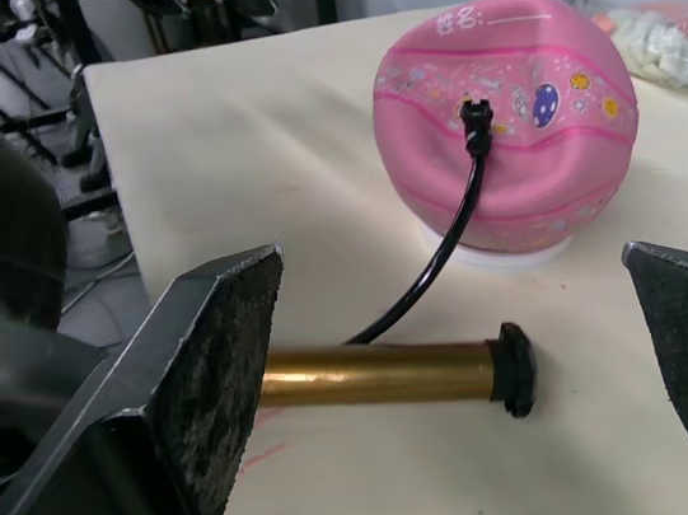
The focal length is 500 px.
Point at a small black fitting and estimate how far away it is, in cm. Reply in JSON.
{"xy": [513, 352], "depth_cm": 23.1}
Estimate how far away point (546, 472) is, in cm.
21.1
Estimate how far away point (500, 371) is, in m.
0.228
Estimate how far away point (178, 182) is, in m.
0.423
